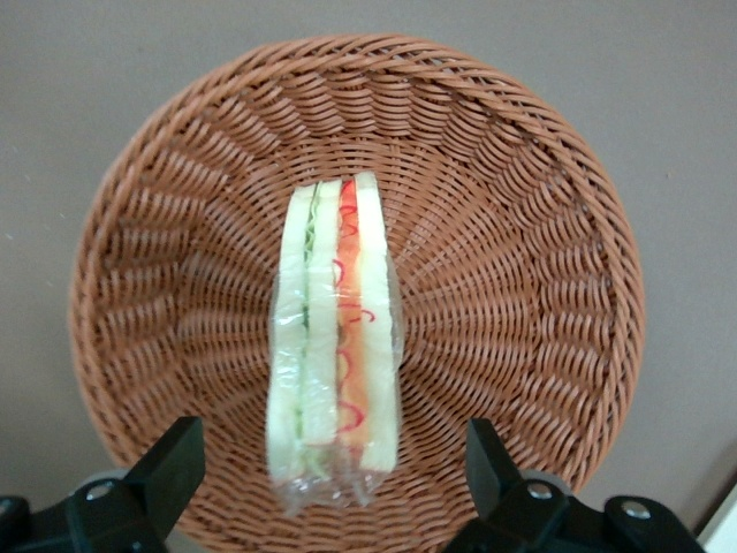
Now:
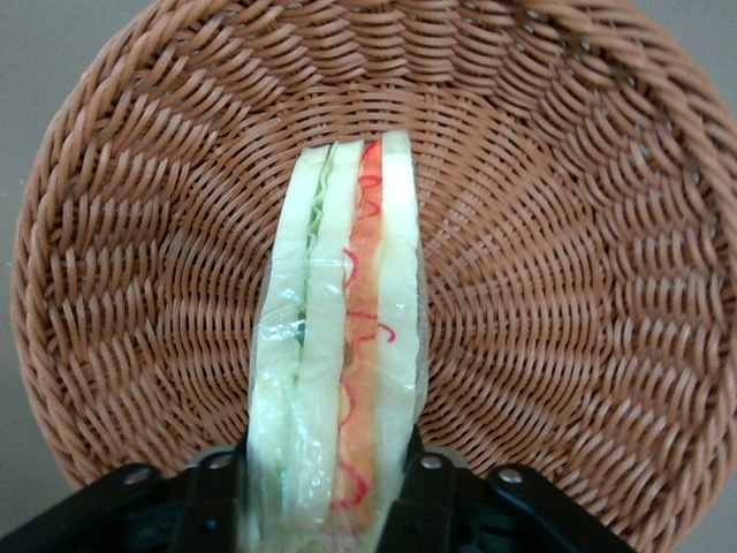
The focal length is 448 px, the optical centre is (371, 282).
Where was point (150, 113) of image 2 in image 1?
[180, 164]
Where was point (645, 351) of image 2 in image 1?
[563, 338]
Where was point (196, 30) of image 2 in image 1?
[218, 105]
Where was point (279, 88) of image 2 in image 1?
[277, 141]
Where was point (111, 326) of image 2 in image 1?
[143, 331]
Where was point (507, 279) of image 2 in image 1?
[457, 285]
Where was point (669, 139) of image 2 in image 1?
[564, 181]
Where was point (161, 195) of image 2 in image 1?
[183, 225]
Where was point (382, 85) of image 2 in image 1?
[357, 138]
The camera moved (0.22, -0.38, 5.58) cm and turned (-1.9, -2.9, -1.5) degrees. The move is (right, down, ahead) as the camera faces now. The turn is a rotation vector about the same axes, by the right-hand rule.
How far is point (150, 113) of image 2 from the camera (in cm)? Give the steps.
In image 1: (180, 164)
Lens distortion: small
Corrected for the turn = (180, 164) rotated by (1.9, 2.9, 1.5) degrees = (208, 146)
Parallax in x = 208 − 150 = 58 px
Pixels from centre = 208 − 371 = -163 px
Depth = (focal length × move right − pixels from centre × move ahead) ÷ parallax = (448 × 0.22 − (-163) × 5.58) ÷ 58 = (98.56 − (-909.54)) ÷ 58 = 1008.1 ÷ 58 = 17.4 cm
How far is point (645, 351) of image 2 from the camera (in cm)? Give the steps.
In image 1: (563, 338)
Lens distortion: small
Corrected for the turn = (563, 338) rotated by (1.9, 2.9, 1.5) degrees = (588, 329)
Parallax in x = 588 − 645 = -57 px
Pixels from centre = 588 − 371 = 217 px
Depth = (focal length × move right − pixels from centre × move ahead) ÷ parallax = (448 × 0.22 − 217 × 5.58) ÷ (-57) = (98.56 − 1210.86) ÷ (-57) = -1112.3 ÷ (-57) = 19.5 cm
